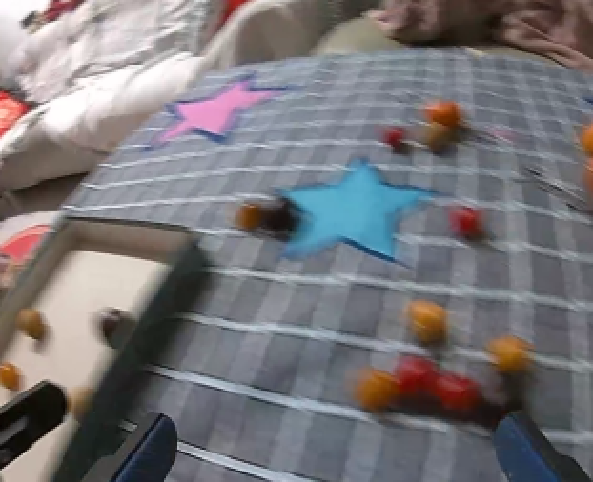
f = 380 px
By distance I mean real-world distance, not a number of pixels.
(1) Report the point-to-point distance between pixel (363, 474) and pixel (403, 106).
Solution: 37.4 cm
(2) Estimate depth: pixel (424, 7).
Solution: 73.7 cm
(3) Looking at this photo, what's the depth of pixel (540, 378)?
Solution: 16.5 cm
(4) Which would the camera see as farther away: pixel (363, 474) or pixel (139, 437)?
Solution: pixel (363, 474)
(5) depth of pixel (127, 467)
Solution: 7.4 cm
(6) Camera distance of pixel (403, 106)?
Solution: 40.3 cm
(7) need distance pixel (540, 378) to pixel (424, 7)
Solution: 86.5 cm
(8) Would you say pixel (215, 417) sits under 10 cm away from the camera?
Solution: no
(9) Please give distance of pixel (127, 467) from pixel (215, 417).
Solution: 13.3 cm
